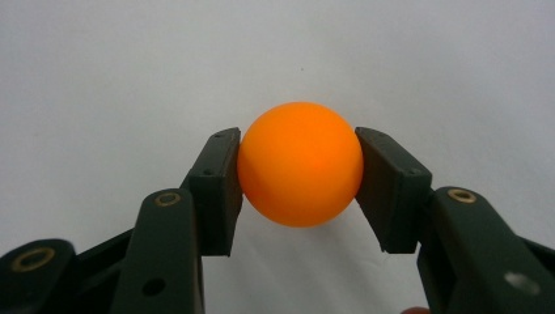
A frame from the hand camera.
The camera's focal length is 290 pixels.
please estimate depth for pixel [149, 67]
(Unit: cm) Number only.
15.4

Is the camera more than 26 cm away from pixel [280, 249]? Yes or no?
No

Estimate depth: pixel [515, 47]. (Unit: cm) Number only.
15.1

